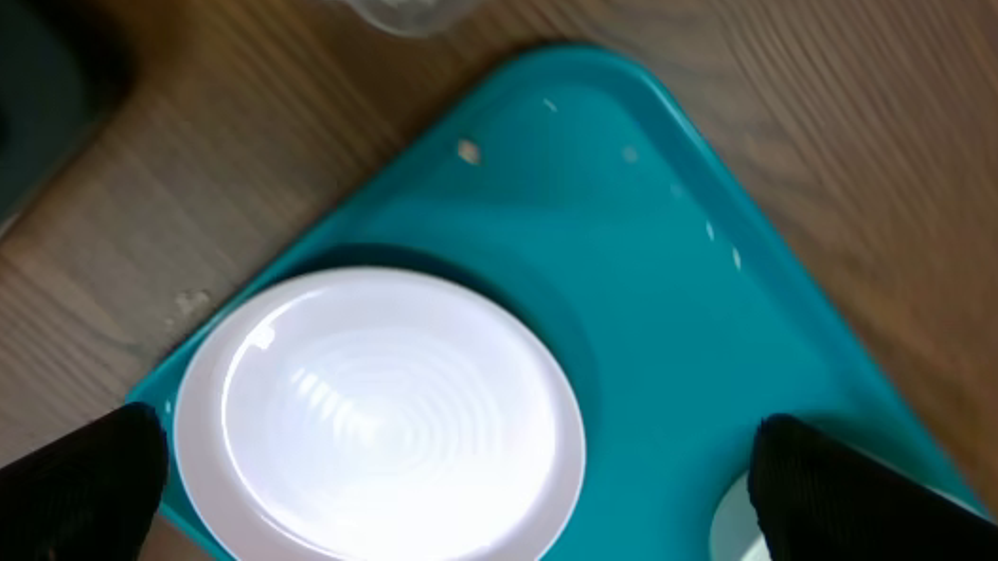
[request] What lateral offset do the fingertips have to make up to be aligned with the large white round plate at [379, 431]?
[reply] left: 1.5 inches
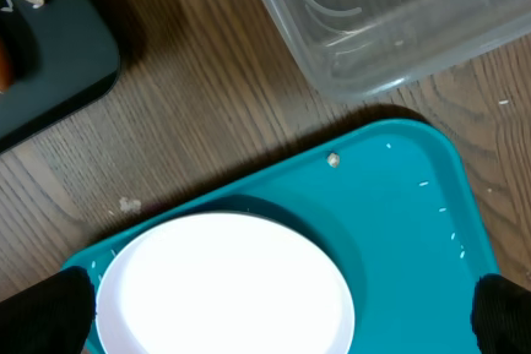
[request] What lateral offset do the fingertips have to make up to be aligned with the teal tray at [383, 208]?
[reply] right: 2.7 inches
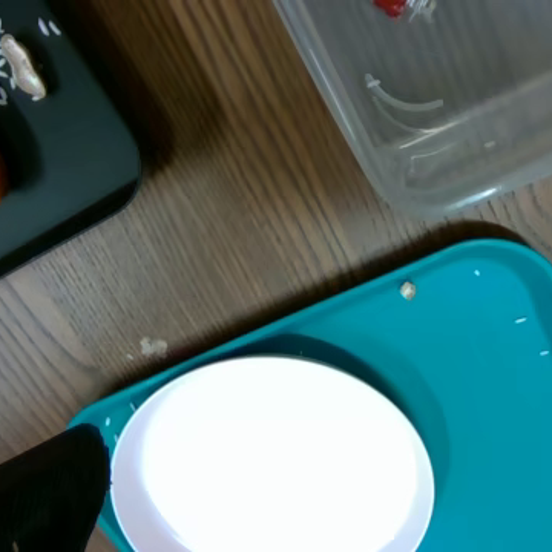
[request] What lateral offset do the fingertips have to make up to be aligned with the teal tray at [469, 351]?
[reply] right: 2.7 inches
